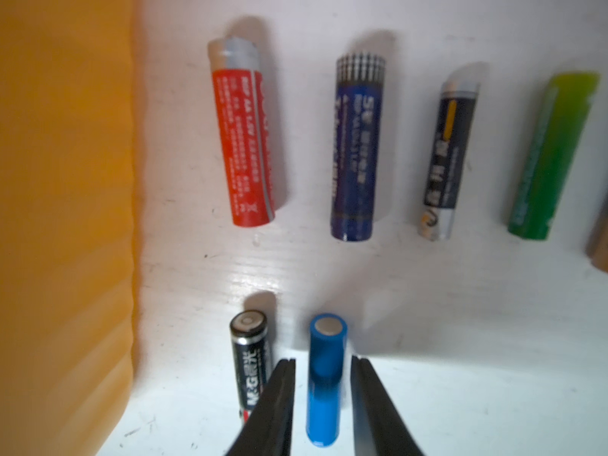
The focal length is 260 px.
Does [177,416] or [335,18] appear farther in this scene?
[177,416]

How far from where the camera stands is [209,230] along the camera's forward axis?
9.4 cm

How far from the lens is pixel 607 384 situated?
9.0cm

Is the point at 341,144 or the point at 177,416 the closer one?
the point at 341,144

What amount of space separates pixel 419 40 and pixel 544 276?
0.082m

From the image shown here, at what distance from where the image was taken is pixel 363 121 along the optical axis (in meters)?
0.066

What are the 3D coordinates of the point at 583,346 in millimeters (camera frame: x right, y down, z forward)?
(102, 40, 87)

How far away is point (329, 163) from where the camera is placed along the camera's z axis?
0.267 ft

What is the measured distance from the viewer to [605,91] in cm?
6.6

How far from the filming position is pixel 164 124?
0.277ft

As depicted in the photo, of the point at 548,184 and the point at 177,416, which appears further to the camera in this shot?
the point at 177,416

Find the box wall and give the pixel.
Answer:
(34, 197)

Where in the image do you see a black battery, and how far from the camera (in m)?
(251, 355), 0.092 m

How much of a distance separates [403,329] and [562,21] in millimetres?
97

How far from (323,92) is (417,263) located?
60 mm

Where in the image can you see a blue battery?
(324, 379)

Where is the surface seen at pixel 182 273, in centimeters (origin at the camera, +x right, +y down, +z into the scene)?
(-4.6, 1.6, 10.0)

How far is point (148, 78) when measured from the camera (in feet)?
0.264

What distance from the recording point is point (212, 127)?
8.3 cm
